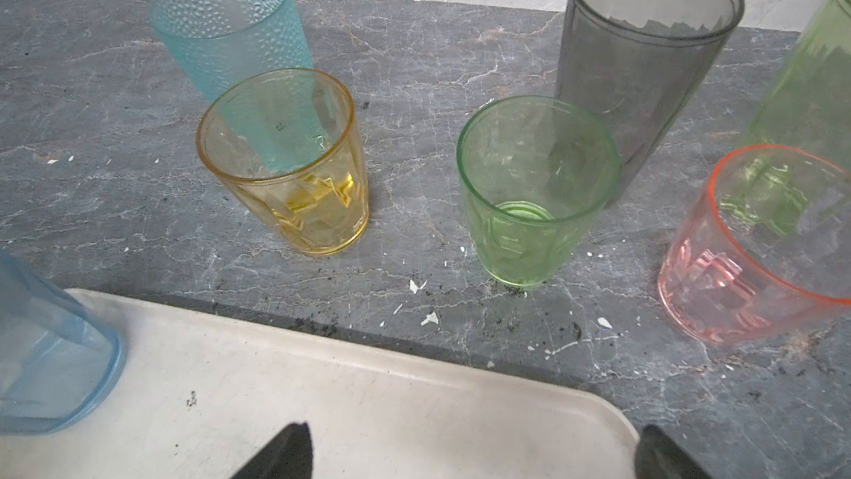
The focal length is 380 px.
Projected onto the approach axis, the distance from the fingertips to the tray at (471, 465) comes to 6.5 centimetres.
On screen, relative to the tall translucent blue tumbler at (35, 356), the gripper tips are lower.
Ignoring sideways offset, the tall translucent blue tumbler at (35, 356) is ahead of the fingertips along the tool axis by 7.4 centimetres.
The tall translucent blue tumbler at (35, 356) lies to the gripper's left.
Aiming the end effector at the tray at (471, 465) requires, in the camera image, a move down.
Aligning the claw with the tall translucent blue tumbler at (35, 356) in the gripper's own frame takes 20.2 centimetres left and 4.5 centimetres down.
